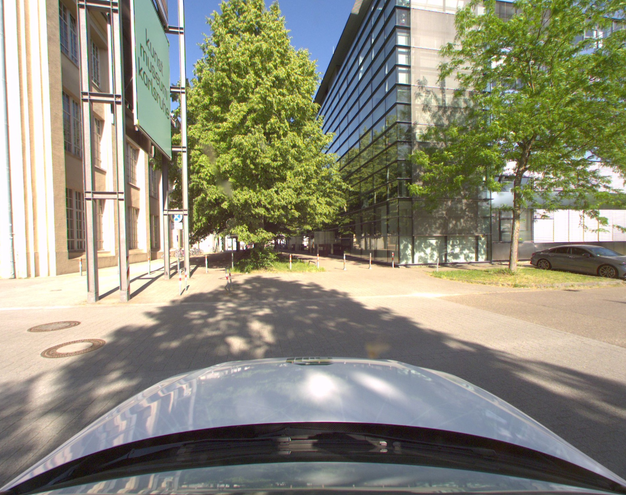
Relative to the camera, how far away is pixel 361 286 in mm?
11114

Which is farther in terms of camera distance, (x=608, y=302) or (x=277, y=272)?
(x=277, y=272)

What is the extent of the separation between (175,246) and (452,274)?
3484cm

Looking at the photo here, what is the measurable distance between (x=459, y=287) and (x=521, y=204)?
543cm

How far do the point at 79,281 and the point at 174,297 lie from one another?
686 cm

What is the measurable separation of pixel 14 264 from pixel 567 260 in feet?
86.0

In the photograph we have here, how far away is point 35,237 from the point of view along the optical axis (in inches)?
516

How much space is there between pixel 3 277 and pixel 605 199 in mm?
27395

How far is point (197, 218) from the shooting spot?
15305mm

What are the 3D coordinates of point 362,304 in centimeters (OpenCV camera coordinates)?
(135, 154, 778)

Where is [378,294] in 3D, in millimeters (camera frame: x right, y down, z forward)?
(2213, 1571, 9688)

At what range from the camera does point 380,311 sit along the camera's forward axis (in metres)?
6.99

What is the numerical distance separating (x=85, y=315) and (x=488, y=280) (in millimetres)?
13616

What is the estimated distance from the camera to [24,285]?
431 inches

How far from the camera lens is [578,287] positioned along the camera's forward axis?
11.0 m

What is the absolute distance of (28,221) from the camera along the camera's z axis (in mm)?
12816

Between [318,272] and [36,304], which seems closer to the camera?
[36,304]

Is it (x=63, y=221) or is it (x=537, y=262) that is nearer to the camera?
(x=63, y=221)

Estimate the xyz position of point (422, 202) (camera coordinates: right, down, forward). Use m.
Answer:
(5.70, -2.33, 14.98)

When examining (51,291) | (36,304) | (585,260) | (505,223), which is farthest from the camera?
(505,223)

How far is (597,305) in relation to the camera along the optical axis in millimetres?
7630

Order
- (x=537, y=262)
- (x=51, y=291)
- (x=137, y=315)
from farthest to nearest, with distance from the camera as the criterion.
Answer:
(x=537, y=262) → (x=51, y=291) → (x=137, y=315)

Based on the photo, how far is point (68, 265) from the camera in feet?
47.7
